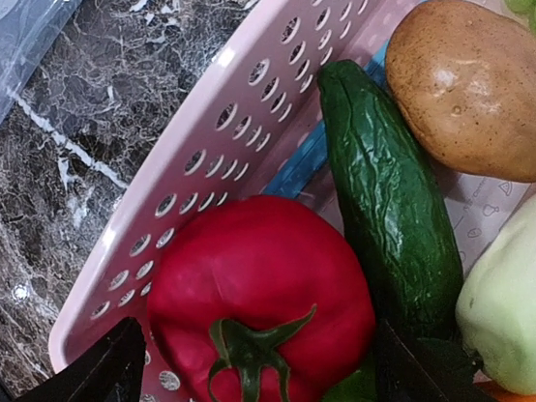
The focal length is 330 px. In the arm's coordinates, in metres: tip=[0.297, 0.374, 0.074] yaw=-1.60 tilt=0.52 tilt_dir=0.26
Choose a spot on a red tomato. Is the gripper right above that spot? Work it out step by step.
Red tomato: pixel (257, 261)
Where the gripper would land: (259, 338)
Offset right in the image ≈ 0.001 m
Offset up in the image ≈ 0.028 m
Image right, in the arm's axes = (cos(yaw), sin(yaw)) = (cos(-1.60), sin(-1.60)) = (-0.029, -1.000)
Image up, in the arm's axes = (-sin(yaw), cos(yaw)) = (1.000, -0.029)
Move = offset right × image right + offset up × image up = 0.001 × (-0.029, -1.000) + 0.028 × (1.000, -0.029) = (0.028, -0.002) m
Target = tip + move = (0.297, 0.374) + (0.028, -0.002) = (0.325, 0.372) m
Length of the move = √(0.028² + (-0.002)²) = 0.028 m
Lined up (within 0.02 m)? 0.028 ≥ 0.02, so no
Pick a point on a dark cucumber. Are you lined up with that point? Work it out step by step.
Dark cucumber: pixel (399, 233)
Where the gripper would land: (259, 338)
Offset right in the image ≈ 0.046 m
Offset up in the image ≈ 0.030 m
Image right, in the arm's axes = (cos(yaw), sin(yaw)) = (cos(-1.60), sin(-1.60)) = (-0.029, -1.000)
Image up, in the arm's axes = (-sin(yaw), cos(yaw)) = (1.000, -0.029)
Move = offset right × image right + offset up × image up = 0.046 × (-0.029, -1.000) + 0.030 × (1.000, -0.029) = (0.029, -0.047) m
Target = tip + move = (0.297, 0.374) + (0.029, -0.047) = (0.326, 0.327) m
Length of the move = √(0.029² + (-0.047)²) = 0.055 m
Lined up (within 0.02 m)? 0.055 ≥ 0.02, so no
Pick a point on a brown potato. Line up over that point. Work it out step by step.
Brown potato: pixel (483, 90)
Where the gripper would land: (259, 338)
Offset right in the image ≈ 0.073 m
Offset up in the image ≈ 0.078 m
Image right, in the arm's axes = (cos(yaw), sin(yaw)) = (cos(-1.60), sin(-1.60)) = (-0.029, -1.000)
Image up, in the arm's axes = (-sin(yaw), cos(yaw)) = (1.000, -0.029)
Move = offset right × image right + offset up × image up = 0.073 × (-0.029, -1.000) + 0.078 × (1.000, -0.029) = (0.076, -0.075) m
Target = tip + move = (0.297, 0.374) + (0.076, -0.075) = (0.373, 0.299) m
Length of the move = √(0.076² + (-0.075)²) = 0.107 m
Lined up to begin with (within 0.02 m)? 0.107 ≥ 0.02, so no
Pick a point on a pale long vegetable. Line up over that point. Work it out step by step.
Pale long vegetable: pixel (517, 301)
Where the gripper would land: (259, 338)
Offset right in the image ≈ 0.078 m
Offset up in the image ≈ 0.012 m
Image right, in the arm's axes = (cos(yaw), sin(yaw)) = (cos(-1.60), sin(-1.60)) = (-0.029, -1.000)
Image up, in the arm's axes = (-sin(yaw), cos(yaw)) = (1.000, -0.029)
Move = offset right × image right + offset up × image up = 0.078 × (-0.029, -1.000) + 0.012 × (1.000, -0.029) = (0.010, -0.078) m
Target = tip + move = (0.297, 0.374) + (0.010, -0.078) = (0.307, 0.296) m
Length of the move = √(0.010² + (-0.078)²) = 0.079 m
Lined up to begin with (within 0.02 m)? 0.079 ≥ 0.02, so no
